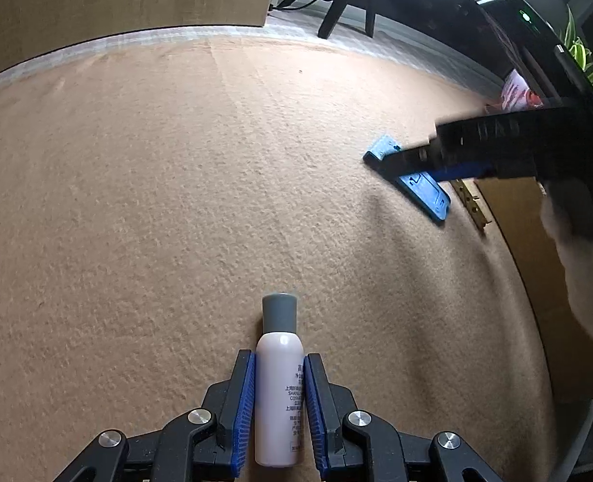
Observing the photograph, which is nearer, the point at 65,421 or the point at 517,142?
the point at 65,421

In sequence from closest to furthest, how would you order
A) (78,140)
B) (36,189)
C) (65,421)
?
(65,421) → (36,189) → (78,140)

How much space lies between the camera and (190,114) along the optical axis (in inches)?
7.75

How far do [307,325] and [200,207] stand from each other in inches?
3.43

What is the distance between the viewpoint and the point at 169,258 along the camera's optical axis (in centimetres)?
14.3

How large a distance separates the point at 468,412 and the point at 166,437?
0.623 ft

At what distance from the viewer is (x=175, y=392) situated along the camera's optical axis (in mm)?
114

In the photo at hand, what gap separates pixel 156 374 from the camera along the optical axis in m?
0.115

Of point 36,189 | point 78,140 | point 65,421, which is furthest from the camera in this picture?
point 78,140

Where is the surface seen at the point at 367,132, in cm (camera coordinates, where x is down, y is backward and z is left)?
(-9.8, -25.0, -6.3)

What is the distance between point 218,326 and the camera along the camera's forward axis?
0.443 ft

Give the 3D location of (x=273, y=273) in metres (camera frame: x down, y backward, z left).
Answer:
(0.017, -0.157, 0.012)

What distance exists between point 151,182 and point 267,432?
14.7 cm

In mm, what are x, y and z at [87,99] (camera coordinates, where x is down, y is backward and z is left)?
(-122, -179, 164)

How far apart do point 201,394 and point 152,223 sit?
0.092 meters

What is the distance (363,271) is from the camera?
176mm

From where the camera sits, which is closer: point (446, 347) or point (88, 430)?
point (88, 430)

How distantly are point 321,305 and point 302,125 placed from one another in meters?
0.143

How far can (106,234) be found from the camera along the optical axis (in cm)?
13.7

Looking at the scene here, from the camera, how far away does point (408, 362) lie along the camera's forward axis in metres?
0.157

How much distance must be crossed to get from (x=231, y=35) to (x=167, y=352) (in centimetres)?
33.6

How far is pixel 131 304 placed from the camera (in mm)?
126

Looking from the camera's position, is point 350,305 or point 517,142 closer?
point 517,142
